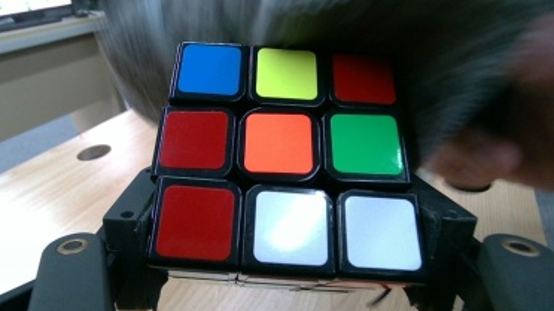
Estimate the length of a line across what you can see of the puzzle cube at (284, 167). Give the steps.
Physical size ≈ 6.5 cm
Opposite edges: (154, 158), (408, 177)
Apparent size = sqrt((408 - 154)^2 + (177 - 158)^2) = 255 px
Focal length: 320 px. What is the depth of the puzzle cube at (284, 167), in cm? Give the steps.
Distance = focal length * physical size / apparent size = 320 * 6.5 / 255 = 8.2 cm
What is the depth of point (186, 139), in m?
0.086
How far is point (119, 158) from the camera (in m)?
0.452
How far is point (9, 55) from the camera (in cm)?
139.5
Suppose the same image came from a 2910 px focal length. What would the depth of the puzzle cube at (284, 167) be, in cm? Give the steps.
Distance = focal length * physical size / apparent size = 2910 * 6.5 / 255 = 74.2 cm
